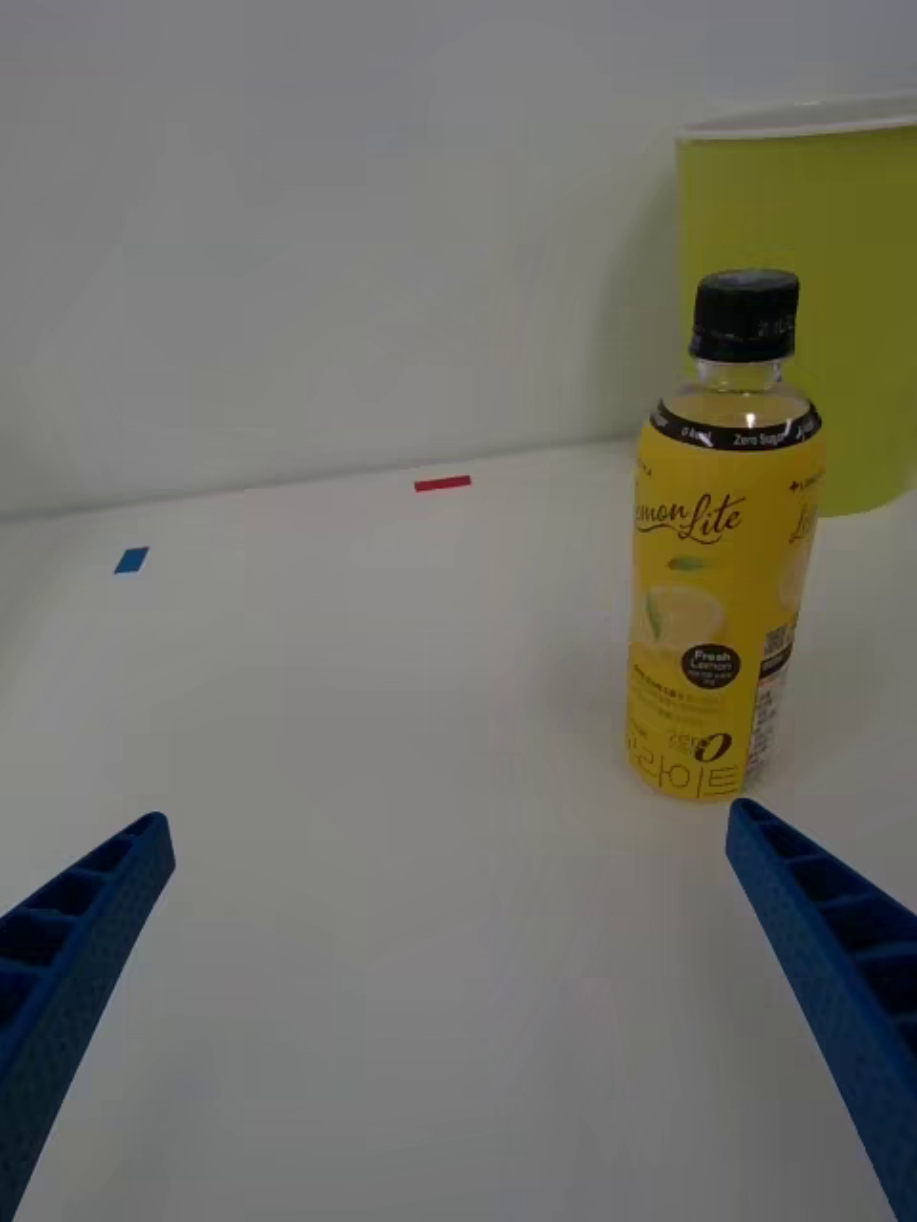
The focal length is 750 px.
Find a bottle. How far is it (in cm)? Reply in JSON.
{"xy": [726, 489], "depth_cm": 23.8}
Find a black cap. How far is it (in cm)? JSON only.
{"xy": [755, 312], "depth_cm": 22.1}
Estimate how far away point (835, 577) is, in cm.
44.9
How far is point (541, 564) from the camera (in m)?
0.50
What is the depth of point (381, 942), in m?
0.28
